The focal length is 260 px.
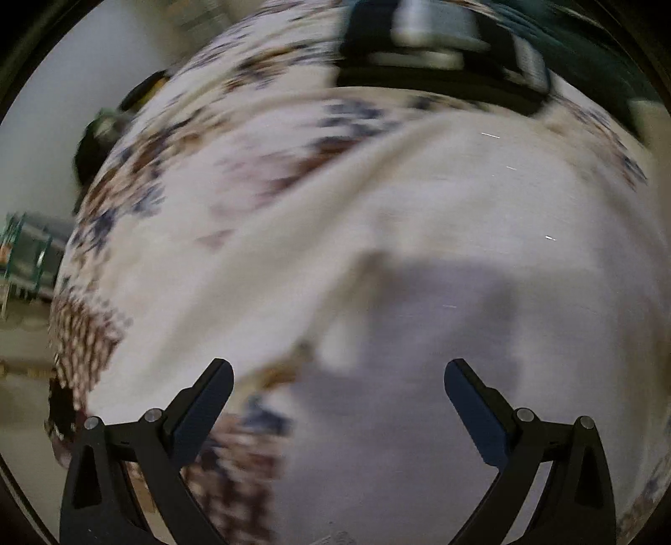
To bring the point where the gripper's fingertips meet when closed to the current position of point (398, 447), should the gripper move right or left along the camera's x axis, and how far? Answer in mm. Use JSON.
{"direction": "right", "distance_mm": 40}

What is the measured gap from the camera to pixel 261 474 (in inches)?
6.00

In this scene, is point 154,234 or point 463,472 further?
point 154,234

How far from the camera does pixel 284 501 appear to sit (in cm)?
14.3

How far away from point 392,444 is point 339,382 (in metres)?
0.058

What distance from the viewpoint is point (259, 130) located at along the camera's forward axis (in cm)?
26.9

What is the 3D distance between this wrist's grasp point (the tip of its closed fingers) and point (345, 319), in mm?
51

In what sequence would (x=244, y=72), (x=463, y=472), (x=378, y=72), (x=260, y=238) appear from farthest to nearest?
1. (x=244, y=72)
2. (x=378, y=72)
3. (x=260, y=238)
4. (x=463, y=472)

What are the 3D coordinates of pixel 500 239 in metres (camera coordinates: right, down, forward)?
(0.129, -0.035, 0.176)

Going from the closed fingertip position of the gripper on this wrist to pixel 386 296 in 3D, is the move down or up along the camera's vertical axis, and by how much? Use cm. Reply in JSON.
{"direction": "up", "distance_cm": 2.6}

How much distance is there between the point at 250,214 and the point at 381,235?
127mm

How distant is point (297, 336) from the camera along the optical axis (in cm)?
17.8

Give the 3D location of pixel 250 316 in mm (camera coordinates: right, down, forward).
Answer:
(-66, 25, 186)

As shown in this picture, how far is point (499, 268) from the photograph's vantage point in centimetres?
17.0

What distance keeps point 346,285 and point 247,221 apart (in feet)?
0.378

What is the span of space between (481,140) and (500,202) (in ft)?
0.262

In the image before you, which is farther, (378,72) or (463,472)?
(378,72)

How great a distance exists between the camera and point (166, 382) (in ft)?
0.577

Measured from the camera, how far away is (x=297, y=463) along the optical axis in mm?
152

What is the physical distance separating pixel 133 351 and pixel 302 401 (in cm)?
18.3

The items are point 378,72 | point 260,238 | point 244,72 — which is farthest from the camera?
point 244,72

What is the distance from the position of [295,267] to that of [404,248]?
0.273 feet

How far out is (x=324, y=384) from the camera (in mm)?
168

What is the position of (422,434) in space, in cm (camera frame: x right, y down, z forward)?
(5.6, 10.2, 14.6)

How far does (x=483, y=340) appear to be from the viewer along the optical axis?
0.520ft

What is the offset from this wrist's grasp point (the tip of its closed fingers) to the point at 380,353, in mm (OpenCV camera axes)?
(28, 13, 38)

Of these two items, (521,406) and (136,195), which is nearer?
(521,406)
